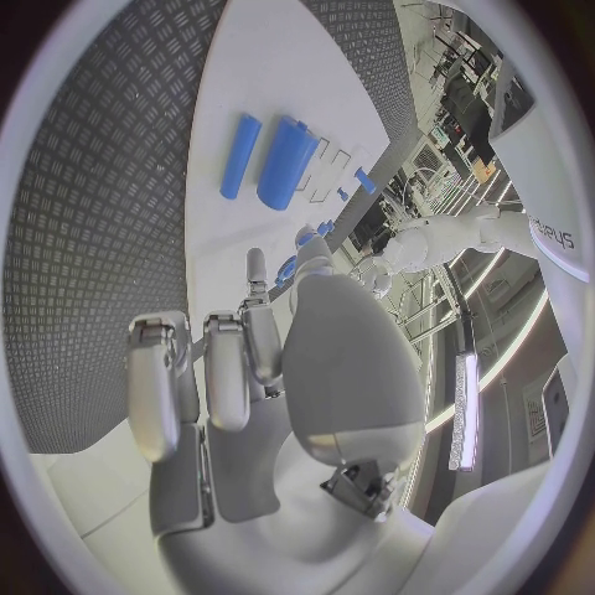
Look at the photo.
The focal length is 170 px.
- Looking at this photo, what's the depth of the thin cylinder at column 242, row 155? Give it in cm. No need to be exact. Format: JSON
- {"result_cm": 9}
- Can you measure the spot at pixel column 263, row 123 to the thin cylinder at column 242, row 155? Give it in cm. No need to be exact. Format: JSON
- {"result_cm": 3}
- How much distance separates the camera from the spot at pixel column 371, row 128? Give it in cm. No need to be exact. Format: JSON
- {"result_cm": 19}
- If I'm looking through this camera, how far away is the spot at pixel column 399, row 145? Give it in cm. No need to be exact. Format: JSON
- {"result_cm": 34}
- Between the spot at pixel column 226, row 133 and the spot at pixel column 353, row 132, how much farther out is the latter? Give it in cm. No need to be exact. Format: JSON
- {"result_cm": 9}
